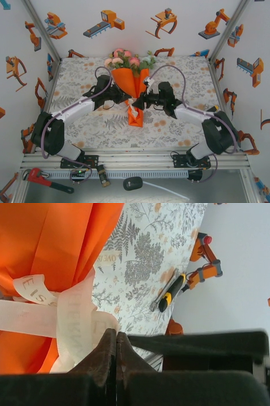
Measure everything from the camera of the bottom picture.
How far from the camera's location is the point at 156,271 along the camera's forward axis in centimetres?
51.6

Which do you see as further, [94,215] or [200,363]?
[200,363]

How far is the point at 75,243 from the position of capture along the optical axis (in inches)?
7.16

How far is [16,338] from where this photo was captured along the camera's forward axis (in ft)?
0.59

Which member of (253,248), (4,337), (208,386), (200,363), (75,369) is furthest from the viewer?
(253,248)

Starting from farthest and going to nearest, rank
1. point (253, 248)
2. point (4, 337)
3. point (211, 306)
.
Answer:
point (211, 306) → point (253, 248) → point (4, 337)

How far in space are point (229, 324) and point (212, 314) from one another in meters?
0.06

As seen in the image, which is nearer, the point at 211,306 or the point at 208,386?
the point at 208,386

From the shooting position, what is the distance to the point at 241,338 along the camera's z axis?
19.3 centimetres

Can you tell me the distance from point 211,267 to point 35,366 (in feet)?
2.16

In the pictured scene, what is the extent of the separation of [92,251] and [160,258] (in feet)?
1.03

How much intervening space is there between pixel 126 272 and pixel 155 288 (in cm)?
15.7

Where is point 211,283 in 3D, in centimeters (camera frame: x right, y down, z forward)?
(24.3, -6.6, 73.9)

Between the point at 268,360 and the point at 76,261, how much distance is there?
7.35 inches

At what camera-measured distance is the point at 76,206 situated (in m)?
0.16

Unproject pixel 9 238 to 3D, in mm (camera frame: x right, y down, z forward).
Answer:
(-88, -47, 150)

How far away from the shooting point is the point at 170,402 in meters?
0.03

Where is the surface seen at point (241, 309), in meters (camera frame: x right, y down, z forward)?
(0.321, 0.016, 0.704)

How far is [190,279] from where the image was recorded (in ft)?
2.52

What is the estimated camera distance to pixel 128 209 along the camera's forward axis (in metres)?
0.35

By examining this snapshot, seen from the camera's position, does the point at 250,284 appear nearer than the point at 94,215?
No

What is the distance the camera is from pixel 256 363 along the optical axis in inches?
7.82

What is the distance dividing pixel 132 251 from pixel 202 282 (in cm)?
42.0
